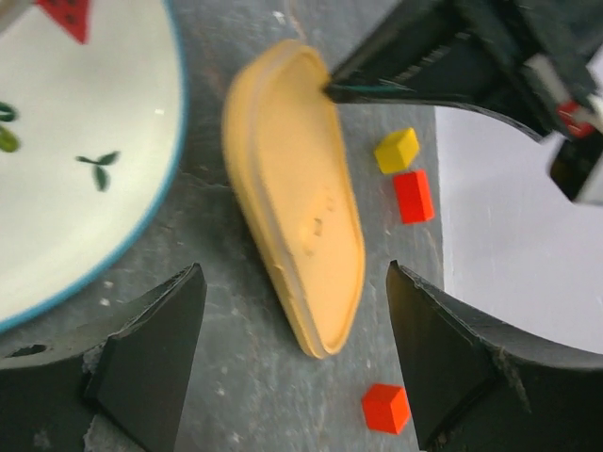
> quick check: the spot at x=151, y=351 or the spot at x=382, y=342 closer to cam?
the spot at x=151, y=351
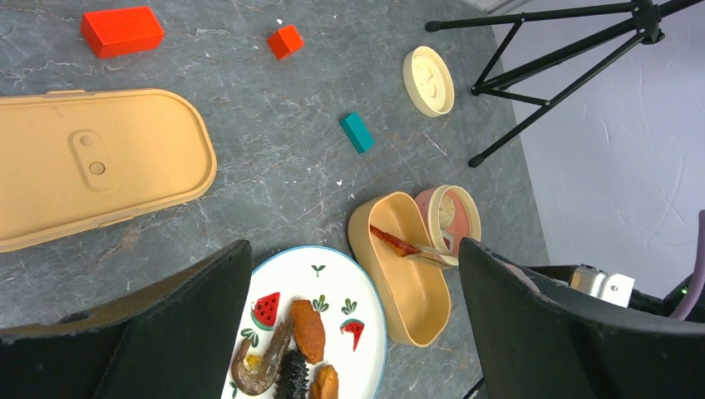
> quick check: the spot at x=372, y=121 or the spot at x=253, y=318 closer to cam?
the spot at x=253, y=318
